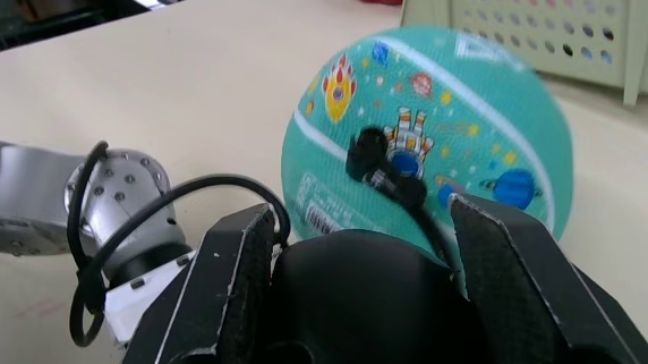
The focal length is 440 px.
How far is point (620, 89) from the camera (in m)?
0.475
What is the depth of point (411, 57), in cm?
22.5
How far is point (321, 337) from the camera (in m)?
0.072
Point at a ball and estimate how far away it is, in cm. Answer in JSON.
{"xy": [468, 117], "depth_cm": 20.7}
